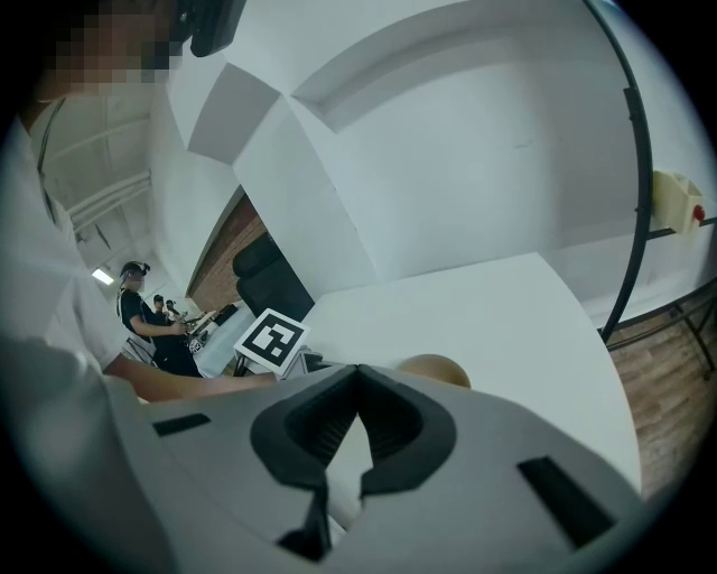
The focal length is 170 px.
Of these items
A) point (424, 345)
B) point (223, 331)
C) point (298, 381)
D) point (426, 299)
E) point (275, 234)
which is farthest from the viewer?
point (223, 331)

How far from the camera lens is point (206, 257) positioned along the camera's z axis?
1.487 meters

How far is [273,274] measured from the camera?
0.904 m

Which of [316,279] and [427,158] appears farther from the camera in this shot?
[316,279]

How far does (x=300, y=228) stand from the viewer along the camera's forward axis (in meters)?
0.598

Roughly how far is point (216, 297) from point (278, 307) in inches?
76.80

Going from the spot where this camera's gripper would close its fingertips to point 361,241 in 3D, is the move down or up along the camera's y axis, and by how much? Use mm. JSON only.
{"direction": "up", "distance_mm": 186}

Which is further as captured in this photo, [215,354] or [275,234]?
[215,354]

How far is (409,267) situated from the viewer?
72.1cm

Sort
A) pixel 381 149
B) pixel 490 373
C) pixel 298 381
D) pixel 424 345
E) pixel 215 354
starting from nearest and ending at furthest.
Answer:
pixel 298 381 → pixel 490 373 → pixel 424 345 → pixel 381 149 → pixel 215 354

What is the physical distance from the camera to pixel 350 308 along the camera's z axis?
0.550 meters

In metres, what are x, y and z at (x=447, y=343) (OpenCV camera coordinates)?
(0.173, 0.117, 0.291)

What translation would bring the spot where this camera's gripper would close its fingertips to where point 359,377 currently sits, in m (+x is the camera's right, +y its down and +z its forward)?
(0.008, 0.006, -0.009)

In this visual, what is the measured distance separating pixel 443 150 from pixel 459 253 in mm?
376

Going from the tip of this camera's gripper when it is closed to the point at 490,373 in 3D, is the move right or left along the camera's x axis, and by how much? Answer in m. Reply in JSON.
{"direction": "right", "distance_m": 0.215}

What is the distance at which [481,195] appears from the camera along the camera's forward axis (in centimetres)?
45.2

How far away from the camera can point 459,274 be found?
0.433m

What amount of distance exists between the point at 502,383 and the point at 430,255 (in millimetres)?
544

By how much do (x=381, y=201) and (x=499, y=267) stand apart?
17.95 inches

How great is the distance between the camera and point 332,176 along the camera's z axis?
18.13 inches

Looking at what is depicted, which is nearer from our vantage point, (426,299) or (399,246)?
(426,299)

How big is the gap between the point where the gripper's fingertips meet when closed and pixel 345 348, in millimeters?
323

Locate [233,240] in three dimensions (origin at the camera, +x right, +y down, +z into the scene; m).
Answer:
(-0.963, -0.330, 1.123)

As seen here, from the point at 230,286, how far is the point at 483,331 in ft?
7.010

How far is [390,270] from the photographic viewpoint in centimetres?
68.4

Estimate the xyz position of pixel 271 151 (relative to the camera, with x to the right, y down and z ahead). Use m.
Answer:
(-0.292, -0.446, 0.453)

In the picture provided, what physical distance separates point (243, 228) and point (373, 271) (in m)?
0.995
